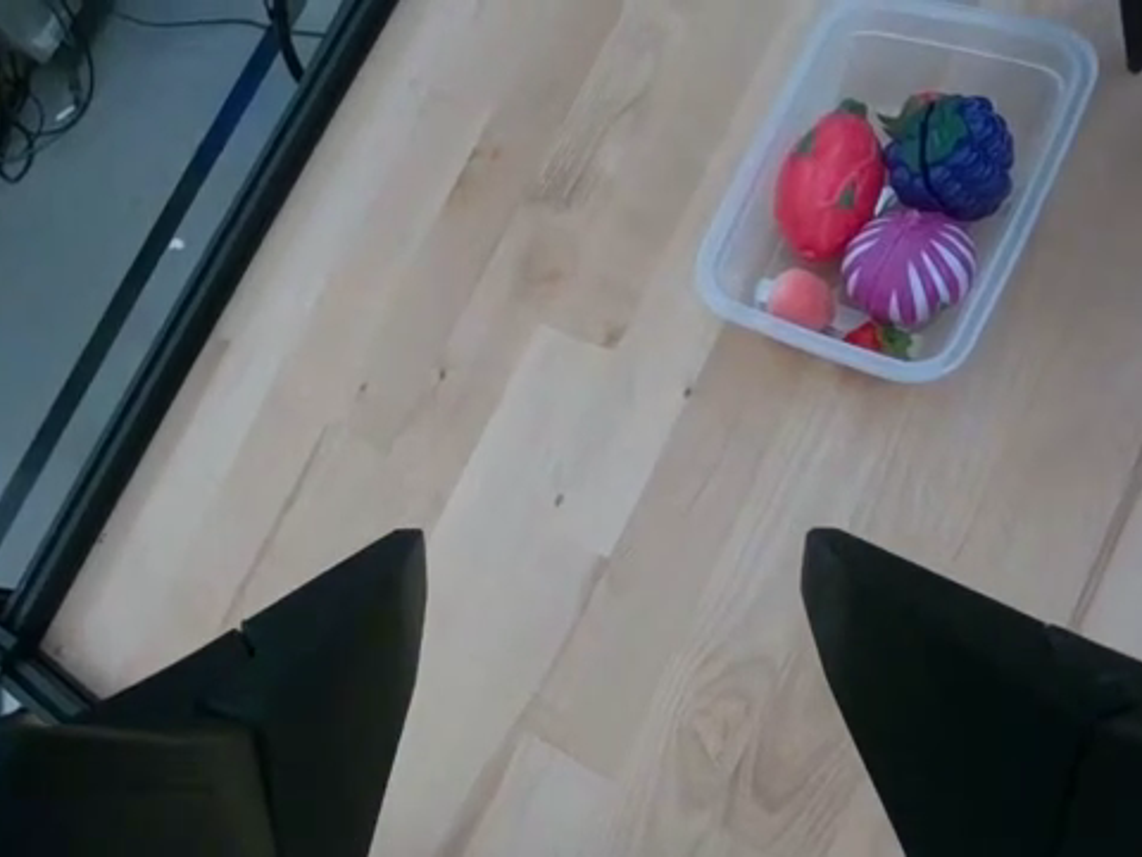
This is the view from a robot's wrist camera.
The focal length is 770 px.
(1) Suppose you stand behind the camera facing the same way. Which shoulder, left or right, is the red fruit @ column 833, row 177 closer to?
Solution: right
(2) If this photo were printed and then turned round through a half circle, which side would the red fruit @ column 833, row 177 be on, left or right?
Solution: left
